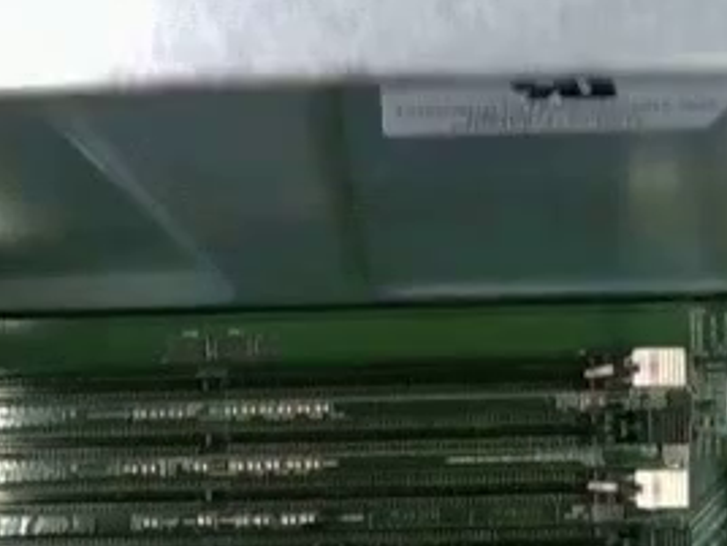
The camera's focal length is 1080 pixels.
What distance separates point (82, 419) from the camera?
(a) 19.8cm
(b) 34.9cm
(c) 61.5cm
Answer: (a)
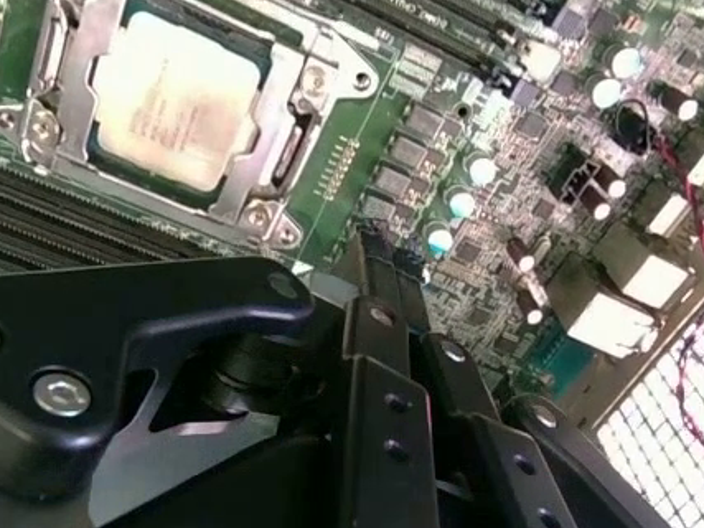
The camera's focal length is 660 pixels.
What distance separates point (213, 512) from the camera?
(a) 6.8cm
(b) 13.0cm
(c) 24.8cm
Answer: (a)
